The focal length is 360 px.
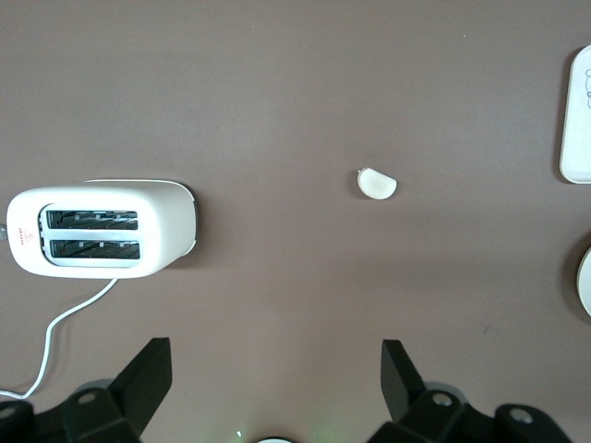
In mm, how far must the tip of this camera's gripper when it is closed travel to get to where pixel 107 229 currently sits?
456

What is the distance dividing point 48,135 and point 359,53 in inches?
21.84

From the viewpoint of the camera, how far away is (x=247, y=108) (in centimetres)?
60.4

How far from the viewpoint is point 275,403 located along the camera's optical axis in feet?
2.266

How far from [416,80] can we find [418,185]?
17.2 cm

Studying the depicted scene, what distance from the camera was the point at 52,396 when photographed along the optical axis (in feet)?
2.315

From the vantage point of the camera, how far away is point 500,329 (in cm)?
65.1

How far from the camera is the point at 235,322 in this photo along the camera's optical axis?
667mm

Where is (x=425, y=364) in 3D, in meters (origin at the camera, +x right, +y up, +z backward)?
(0.238, -0.260, -0.666)

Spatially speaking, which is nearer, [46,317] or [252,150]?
[252,150]

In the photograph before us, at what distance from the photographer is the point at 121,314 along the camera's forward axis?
0.673m

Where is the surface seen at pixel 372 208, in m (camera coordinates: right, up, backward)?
(0.129, 0.030, -0.624)

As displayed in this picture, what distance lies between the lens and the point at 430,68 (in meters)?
0.583

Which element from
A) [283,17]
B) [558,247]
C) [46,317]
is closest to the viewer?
[283,17]

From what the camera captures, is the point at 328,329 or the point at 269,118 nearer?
the point at 269,118

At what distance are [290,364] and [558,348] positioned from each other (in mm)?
495

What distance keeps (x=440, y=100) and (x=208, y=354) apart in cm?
61.8

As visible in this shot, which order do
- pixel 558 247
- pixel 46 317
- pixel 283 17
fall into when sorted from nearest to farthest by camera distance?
pixel 283 17
pixel 558 247
pixel 46 317

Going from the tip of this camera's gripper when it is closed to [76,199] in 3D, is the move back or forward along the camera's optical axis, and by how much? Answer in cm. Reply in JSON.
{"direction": "forward", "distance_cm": 33.1}

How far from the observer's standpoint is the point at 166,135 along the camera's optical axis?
2.021 ft

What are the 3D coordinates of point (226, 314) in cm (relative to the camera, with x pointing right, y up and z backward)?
(-13.3, -16.5, -66.5)

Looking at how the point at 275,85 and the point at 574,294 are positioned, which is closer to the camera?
the point at 275,85

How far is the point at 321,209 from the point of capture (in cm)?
62.8

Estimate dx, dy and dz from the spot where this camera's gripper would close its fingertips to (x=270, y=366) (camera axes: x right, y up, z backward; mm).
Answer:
(-43, -207, -514)

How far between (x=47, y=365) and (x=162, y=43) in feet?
2.108

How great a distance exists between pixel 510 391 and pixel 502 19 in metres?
0.656

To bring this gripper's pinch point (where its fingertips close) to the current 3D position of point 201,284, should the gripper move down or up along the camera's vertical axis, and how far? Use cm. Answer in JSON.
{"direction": "down", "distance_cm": 4.7}
